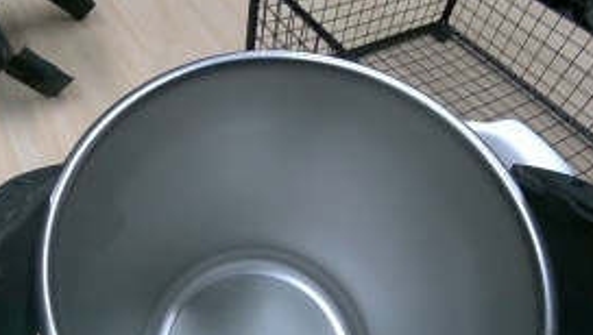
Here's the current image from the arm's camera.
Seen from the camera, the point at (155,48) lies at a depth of thirty-seven centimetres.
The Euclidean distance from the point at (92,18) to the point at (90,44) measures four centimetres.
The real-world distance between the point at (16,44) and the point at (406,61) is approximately thirty-two centimetres.
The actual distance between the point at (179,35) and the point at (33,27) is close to twelve centimetres.
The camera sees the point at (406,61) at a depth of forty centimetres.
